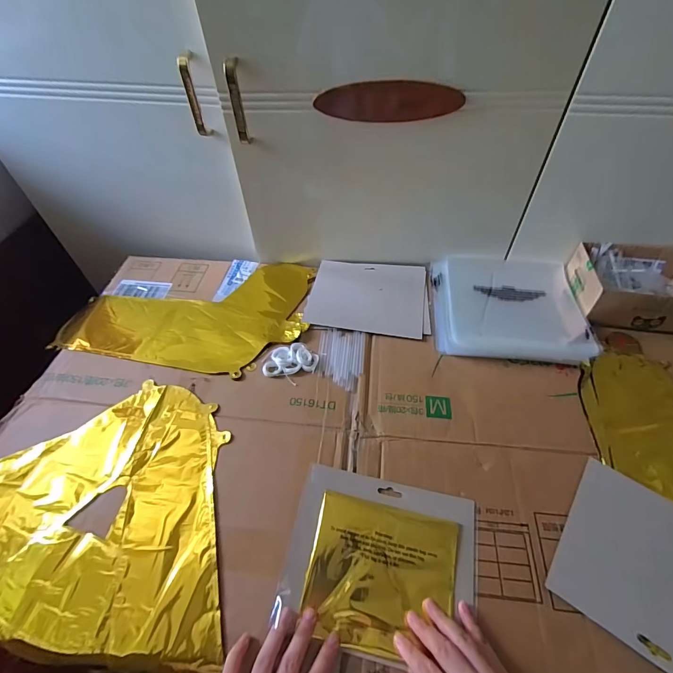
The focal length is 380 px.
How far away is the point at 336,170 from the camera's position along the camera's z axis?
0.68 meters

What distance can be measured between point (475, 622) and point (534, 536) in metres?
0.11

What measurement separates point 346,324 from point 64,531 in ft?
1.46

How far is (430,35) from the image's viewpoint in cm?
97.0

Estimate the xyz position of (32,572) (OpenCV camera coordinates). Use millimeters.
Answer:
(-331, 257, 409)

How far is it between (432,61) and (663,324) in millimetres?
871

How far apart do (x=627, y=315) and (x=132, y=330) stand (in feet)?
2.58

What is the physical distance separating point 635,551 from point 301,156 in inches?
29.27

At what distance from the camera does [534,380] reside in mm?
539

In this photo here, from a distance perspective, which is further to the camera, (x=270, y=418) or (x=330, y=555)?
(x=270, y=418)

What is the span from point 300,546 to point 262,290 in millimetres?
418

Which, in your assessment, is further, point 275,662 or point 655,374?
point 655,374

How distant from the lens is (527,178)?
62.8 cm

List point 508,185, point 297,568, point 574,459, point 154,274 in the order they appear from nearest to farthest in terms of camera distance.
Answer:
point 297,568 → point 574,459 → point 508,185 → point 154,274

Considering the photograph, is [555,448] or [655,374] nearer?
[555,448]

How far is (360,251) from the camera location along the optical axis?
0.75 meters

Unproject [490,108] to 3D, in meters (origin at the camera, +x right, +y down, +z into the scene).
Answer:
(0.250, -0.371, 0.613)

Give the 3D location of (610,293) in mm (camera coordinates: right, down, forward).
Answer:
(410, -64, 562)

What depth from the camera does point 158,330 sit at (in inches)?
24.34

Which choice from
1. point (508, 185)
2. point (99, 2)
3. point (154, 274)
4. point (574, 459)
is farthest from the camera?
point (99, 2)

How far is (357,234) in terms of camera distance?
2.422ft

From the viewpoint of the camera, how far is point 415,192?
70.6cm

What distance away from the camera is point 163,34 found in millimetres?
1150
